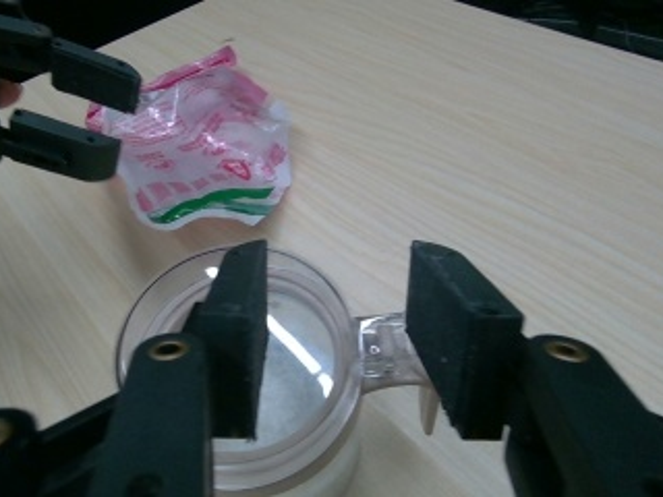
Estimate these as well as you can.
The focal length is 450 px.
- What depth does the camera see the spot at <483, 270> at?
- 281 mm
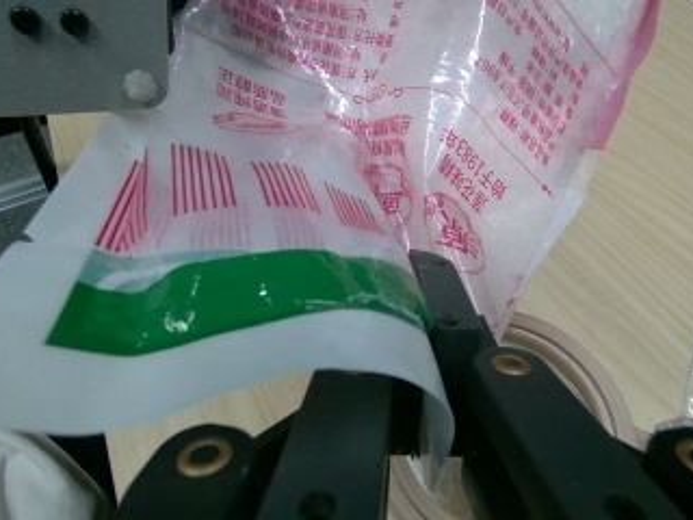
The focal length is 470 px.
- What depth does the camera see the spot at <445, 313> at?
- 83 mm
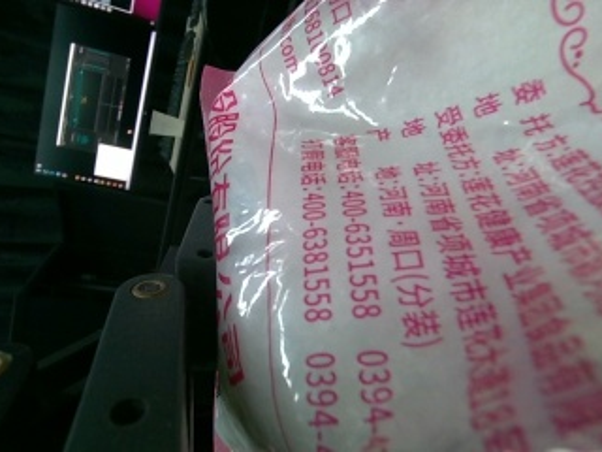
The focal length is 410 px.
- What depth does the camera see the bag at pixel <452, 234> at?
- 80 mm
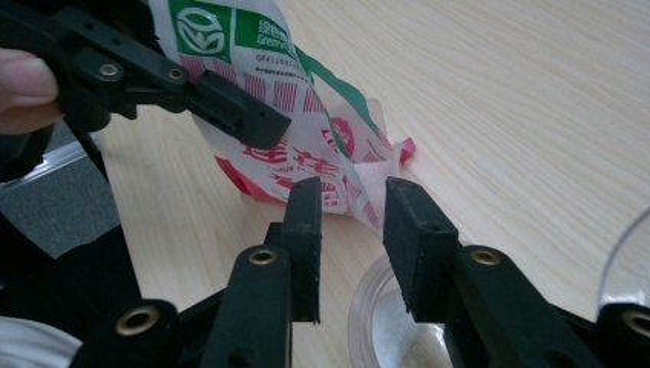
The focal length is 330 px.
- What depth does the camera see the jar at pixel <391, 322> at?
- 214 mm
